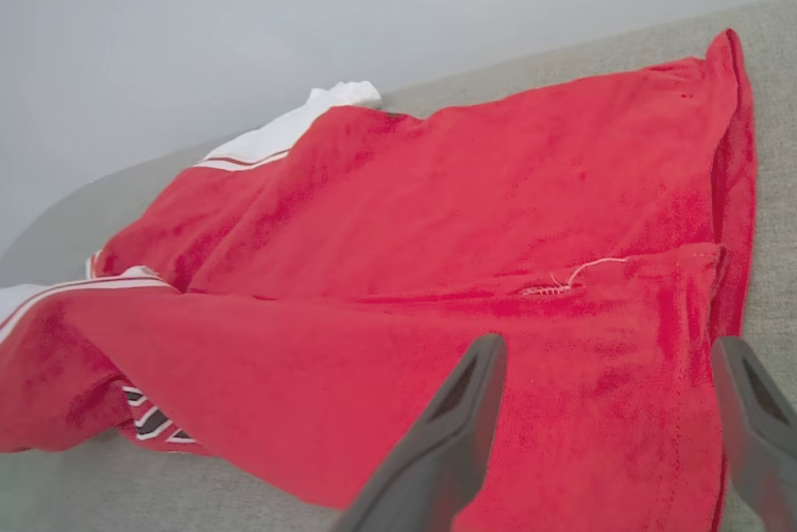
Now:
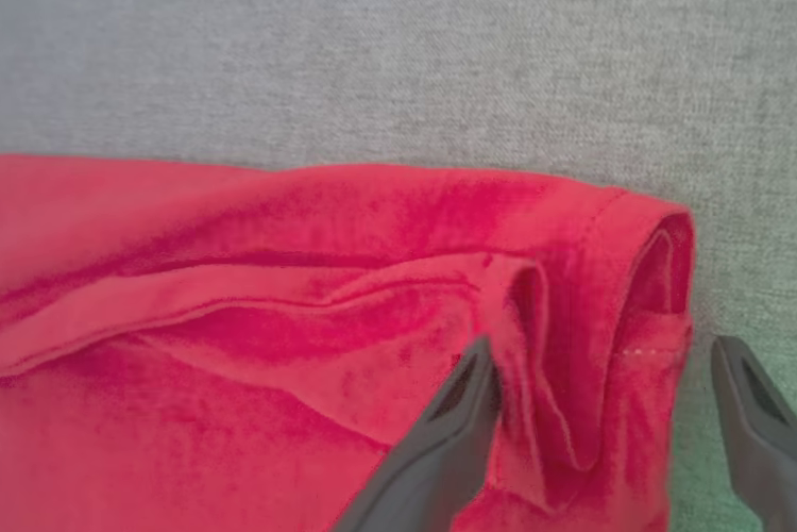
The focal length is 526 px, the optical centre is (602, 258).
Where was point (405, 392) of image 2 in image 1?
[649, 519]
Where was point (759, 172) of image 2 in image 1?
out of view
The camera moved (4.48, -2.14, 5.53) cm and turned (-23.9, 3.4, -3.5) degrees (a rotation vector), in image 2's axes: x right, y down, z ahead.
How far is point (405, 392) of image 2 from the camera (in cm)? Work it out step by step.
In image 1: (649, 519)
Lens distortion: small
Without the rotation = (649, 519) rotated by (23.9, -3.4, 3.5) degrees = (606, 282)
Disparity in x = 606 - 405 = 201 px
Pixels from centre = 606 - 602 = 4 px
Depth = (focal length × move right - pixels from centre × move ahead) / disparity = (526 × 4.48 - 4 × 5.53) / 201 = (2356.48 - 22.12) / 201 = 2334.36 / 201 = 11.6 cm
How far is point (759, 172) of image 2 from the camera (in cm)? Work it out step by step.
In image 1: out of view, so can't triangulate
Depth ≈ 11.6 cm
